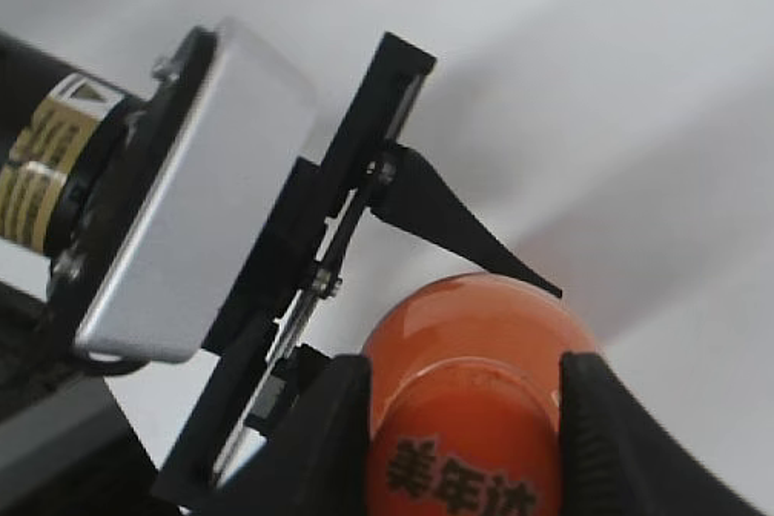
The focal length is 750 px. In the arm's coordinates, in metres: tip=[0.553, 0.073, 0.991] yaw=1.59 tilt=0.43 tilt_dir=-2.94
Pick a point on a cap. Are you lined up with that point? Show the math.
Cap: pixel (467, 493)
Where the gripper would land: (467, 413)
Error right in the image ≈ 0.001 m
Error up in the image ≈ -0.009 m
Image right, in the arm's axes = (cos(yaw), sin(yaw)) = (cos(1.59), sin(1.59)) = (-0.019, 1.000)
Image up, in the arm's axes = (-sin(yaw), cos(yaw)) = (-1.000, -0.019)
Move = error right * image right + error up * image up = 0.001 * (-0.019, 1.000) + (-0.009) * (-1.000, -0.019) = (0.009, 0.001) m
New position = tip + move = (0.553, 0.073) + (0.009, 0.001) = (0.562, 0.074) m
Distance to move = sqrt(0.009^2 + 0.001^2) = 0.009 m
Lined up (within 0.02 m)? 0.009 < 0.02, so yes
